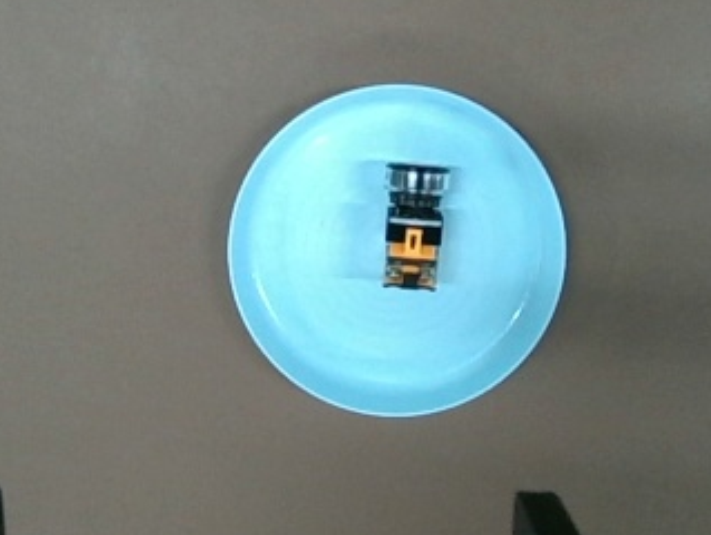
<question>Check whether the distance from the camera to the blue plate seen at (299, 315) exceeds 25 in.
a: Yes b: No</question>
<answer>b: No</answer>
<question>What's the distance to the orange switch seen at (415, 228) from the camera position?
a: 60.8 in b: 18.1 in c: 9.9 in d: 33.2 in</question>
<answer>b: 18.1 in</answer>
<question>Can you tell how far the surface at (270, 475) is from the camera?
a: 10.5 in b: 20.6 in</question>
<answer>b: 20.6 in</answer>
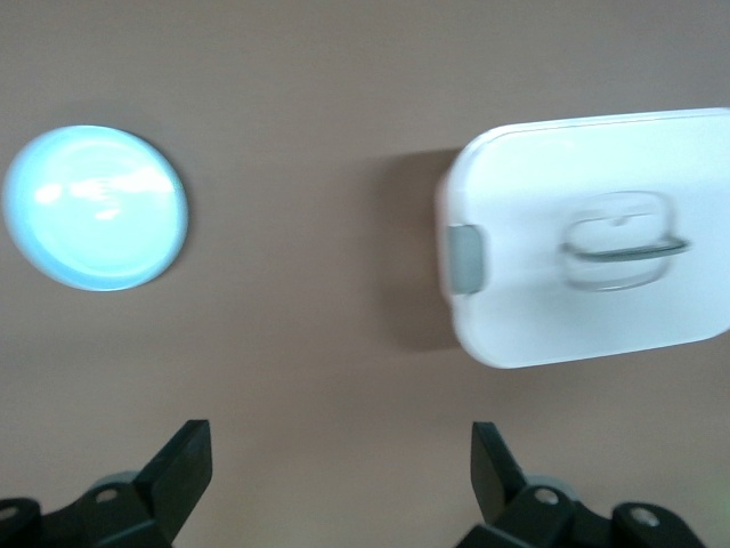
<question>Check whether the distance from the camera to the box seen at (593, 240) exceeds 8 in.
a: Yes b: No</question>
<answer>a: Yes</answer>
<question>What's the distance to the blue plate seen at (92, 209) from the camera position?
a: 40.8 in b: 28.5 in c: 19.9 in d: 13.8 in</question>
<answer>c: 19.9 in</answer>
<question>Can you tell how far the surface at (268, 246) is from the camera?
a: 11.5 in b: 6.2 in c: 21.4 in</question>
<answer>c: 21.4 in</answer>
